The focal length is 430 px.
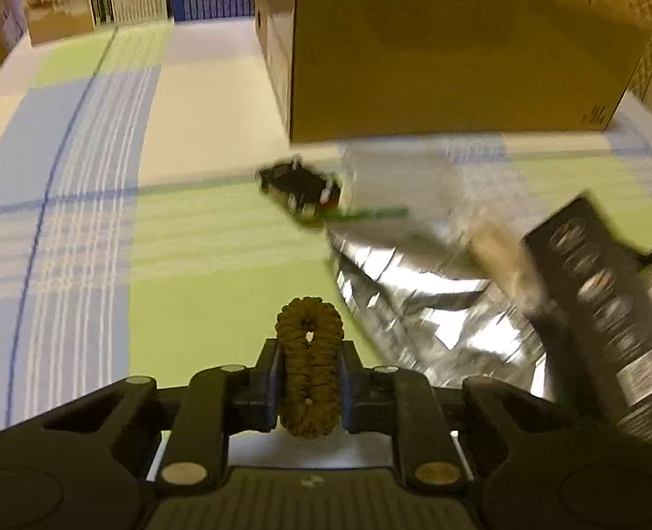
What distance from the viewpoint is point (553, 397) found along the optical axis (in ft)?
0.53

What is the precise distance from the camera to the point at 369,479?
6.2 centimetres

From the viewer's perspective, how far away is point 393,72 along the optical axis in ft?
0.89

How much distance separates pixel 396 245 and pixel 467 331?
55 mm

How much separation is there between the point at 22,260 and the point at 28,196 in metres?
0.06

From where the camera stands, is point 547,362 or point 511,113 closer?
point 547,362

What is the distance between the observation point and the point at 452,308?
7.45 inches

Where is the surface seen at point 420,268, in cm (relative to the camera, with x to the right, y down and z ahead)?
(4.4, 0.2, 20.1)

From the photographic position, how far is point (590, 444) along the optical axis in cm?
6.2

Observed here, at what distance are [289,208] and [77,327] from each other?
0.14m

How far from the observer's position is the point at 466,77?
0.942ft

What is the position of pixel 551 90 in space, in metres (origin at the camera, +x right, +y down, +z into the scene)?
(0.195, -0.146, 0.314)

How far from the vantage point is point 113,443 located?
6.5cm

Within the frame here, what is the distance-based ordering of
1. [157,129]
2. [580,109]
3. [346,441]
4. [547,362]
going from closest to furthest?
[547,362] < [346,441] < [157,129] < [580,109]

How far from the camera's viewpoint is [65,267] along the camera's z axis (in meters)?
0.23

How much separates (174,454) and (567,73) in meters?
0.38

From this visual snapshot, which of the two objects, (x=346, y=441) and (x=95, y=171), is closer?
(x=346, y=441)
